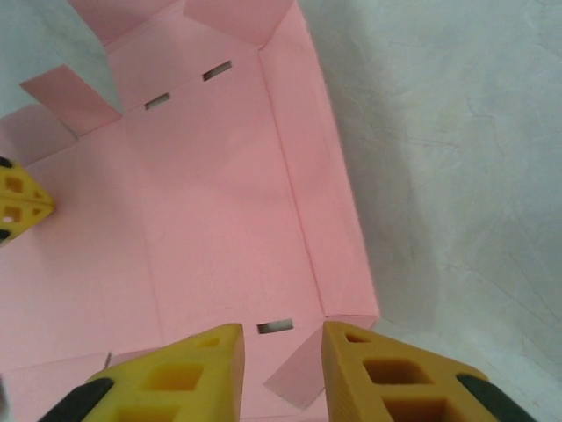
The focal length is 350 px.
- measured depth of pixel [253, 145]: 19.1 cm
- farther one between pixel [516, 153] and pixel [279, 122]: Pixel [279, 122]
- depth reading for pixel [384, 160]: 17.1 cm
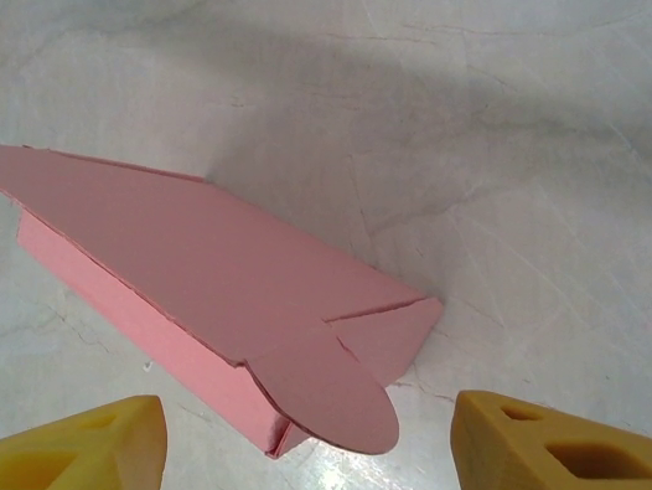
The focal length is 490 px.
- measured depth of pixel [79, 374]: 32.6 cm
- farther one between pixel [242, 303] and pixel [273, 235]: Pixel [273, 235]
- depth reading for pixel [513, 65]: 21.3 cm
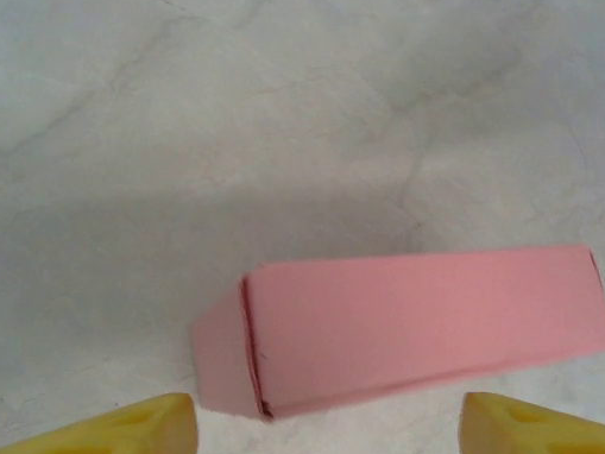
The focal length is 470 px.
- measured depth of pixel [1, 79]: 23.1 cm
- farther one between pixel [270, 432] and pixel [503, 100]: Pixel [503, 100]
- depth reading for pixel [539, 156]: 35.2 cm
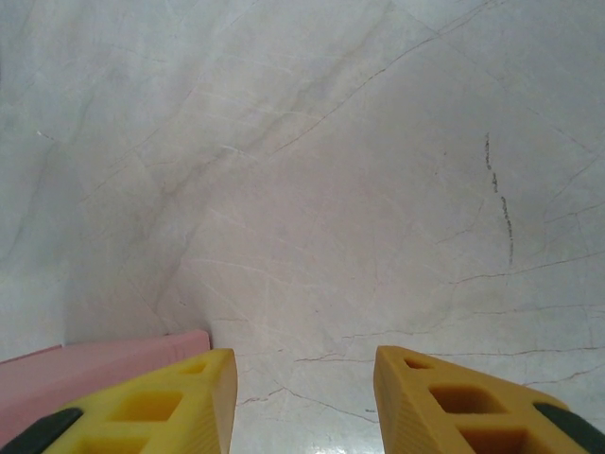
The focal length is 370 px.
- measured depth of pixel [377, 357]: 8.8 cm
- farther one between pixel [257, 114] and pixel [35, 169]: Pixel [35, 169]
- depth reading for pixel [417, 68]: 14.2 cm
